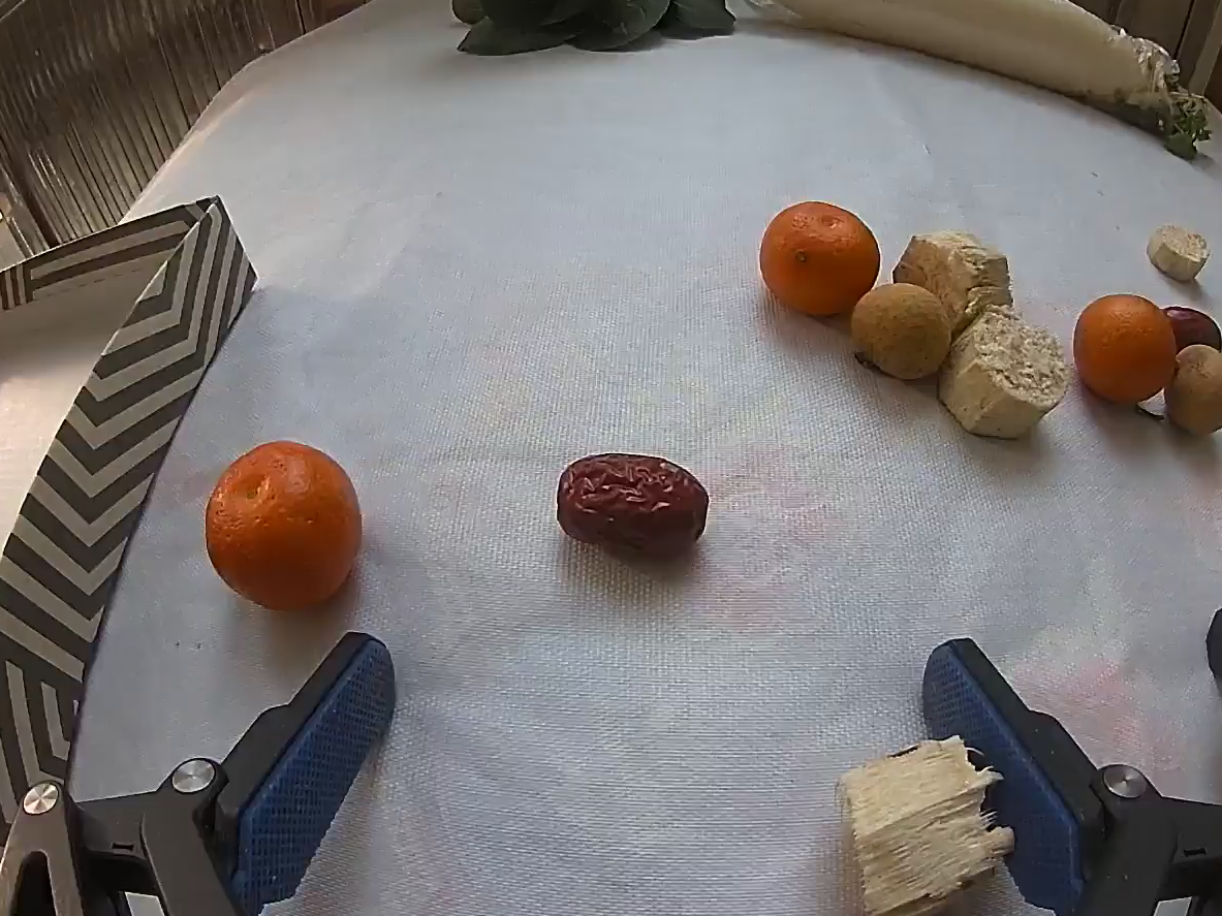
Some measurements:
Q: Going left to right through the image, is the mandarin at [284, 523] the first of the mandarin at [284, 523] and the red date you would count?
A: yes
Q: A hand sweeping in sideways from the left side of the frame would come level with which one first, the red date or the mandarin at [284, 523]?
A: the mandarin
